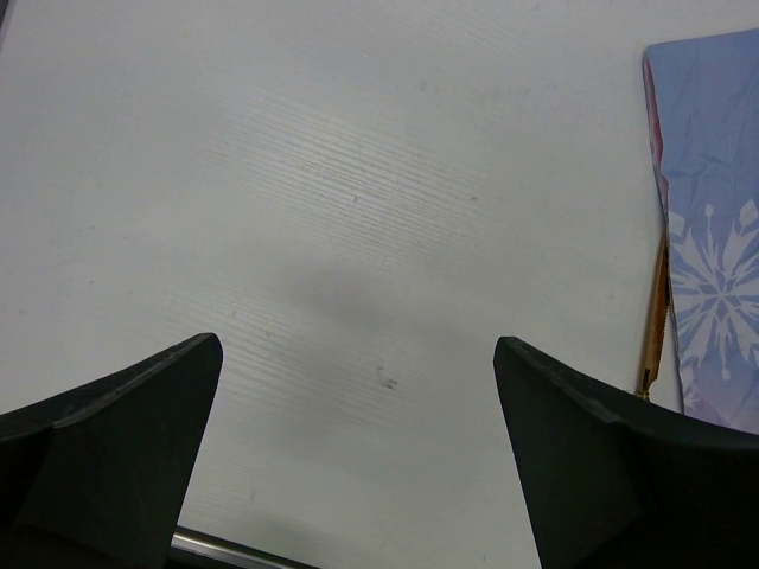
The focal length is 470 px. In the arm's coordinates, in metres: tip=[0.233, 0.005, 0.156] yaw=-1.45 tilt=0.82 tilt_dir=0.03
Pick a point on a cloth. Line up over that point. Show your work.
Cloth: at (702, 82)
Where the gripper would land: (345, 302)
Error right in the picture: about 0.225 m
Error up in the picture: about 0.141 m
Picture right, in the arm's axes = (cos(yaw), sin(yaw)) = (cos(-1.45), sin(-1.45)) = (0.121, -0.993)
Picture up, in the arm's axes = (-sin(yaw), cos(yaw)) = (0.993, 0.121)
Move = error right * picture right + error up * picture up = 0.225 * (0.121, -0.993) + 0.141 * (0.993, 0.121) = (0.167, -0.206) m
New position = tip + move = (0.233, 0.005) + (0.167, -0.206) = (0.400, -0.201) m
Distance to move = sqrt(0.167^2 + (-0.206)^2) = 0.265 m
Lined up already (within 0.02 m)? 0.265 >= 0.02, so no
